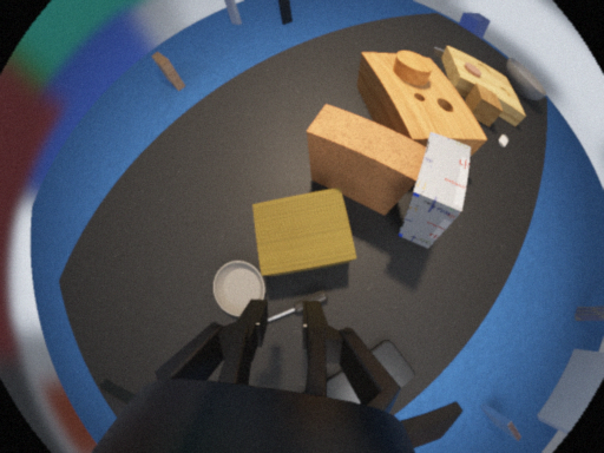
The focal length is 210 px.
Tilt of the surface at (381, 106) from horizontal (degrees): 90
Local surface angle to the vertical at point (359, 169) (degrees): 0
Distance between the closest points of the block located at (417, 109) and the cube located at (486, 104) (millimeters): 98
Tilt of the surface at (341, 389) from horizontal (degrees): 0
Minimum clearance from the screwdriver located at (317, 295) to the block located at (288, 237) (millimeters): 26
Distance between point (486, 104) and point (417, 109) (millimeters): 226
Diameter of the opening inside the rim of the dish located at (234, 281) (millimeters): 64
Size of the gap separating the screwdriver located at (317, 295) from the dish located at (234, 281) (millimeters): 17
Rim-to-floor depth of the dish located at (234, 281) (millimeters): 12
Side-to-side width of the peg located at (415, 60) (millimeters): 55
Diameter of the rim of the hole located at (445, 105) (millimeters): 27
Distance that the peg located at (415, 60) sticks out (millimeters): 27
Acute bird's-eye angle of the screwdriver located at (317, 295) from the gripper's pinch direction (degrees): 26
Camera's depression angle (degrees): 75
